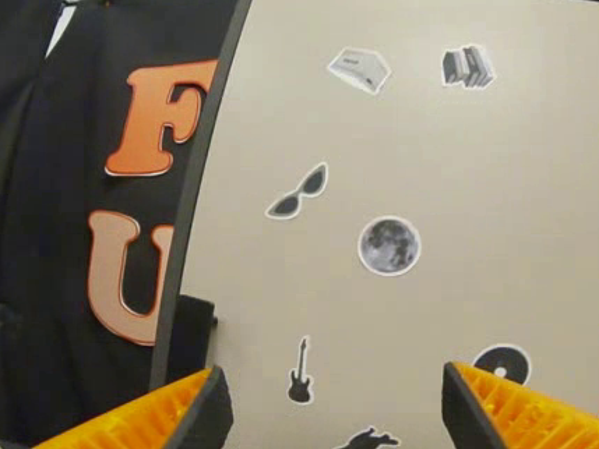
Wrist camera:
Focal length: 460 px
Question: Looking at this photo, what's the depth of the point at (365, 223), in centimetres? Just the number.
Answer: 33.6

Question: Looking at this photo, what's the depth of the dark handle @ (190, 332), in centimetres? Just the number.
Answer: 34.3

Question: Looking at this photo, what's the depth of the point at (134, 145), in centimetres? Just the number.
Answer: 98.7

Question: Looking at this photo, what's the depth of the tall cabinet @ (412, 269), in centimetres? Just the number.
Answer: 32.1

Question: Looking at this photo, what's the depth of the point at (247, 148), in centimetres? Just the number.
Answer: 37.3

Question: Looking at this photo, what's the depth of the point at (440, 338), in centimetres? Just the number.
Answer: 30.7

